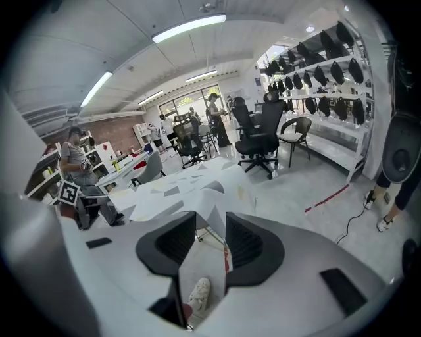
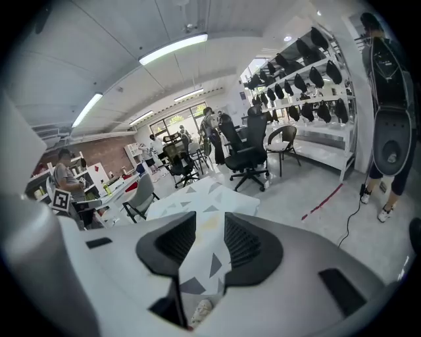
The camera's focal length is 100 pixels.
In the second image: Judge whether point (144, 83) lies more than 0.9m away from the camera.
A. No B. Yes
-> B.
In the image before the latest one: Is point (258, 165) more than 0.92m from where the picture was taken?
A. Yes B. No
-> A.
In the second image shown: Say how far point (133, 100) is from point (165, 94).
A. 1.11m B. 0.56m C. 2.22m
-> A.
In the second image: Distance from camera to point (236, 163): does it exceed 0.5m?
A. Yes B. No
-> A.
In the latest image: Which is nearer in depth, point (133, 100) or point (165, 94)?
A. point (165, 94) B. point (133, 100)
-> B.
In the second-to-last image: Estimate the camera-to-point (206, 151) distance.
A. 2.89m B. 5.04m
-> A.
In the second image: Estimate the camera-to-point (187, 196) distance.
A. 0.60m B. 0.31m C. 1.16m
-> A.
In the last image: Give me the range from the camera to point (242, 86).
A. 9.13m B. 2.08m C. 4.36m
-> C.
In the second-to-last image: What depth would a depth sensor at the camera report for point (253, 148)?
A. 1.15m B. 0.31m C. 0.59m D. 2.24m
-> A.
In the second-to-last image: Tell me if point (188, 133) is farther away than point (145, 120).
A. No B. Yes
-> A.
